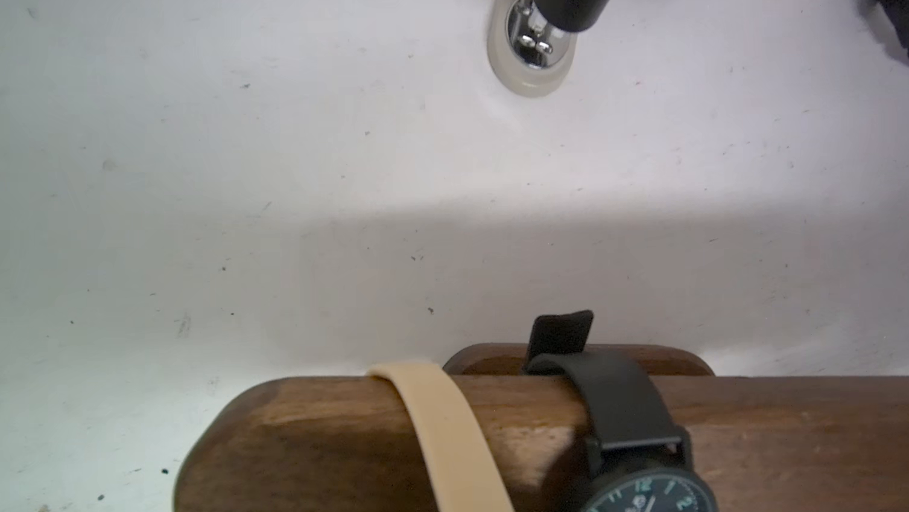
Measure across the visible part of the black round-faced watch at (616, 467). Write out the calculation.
Actual size ≈ 2.8 cm
Endpoints: (572, 486), (689, 437)
Apparent size = √((689 - 572)² + (486 - 437)²) = 127 px
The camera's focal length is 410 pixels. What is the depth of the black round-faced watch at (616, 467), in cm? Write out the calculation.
Distance from the camera = focal length · actual size / apparent size = 410 · 2.8 / 127 = 9.0 cm
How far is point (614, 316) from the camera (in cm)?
19.0
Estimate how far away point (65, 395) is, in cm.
15.2
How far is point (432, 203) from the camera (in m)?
0.173
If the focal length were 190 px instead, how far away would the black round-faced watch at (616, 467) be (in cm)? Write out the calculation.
Distance from the camera = focal length · actual size / apparent size = 190 · 2.8 / 127 = 4.2 cm
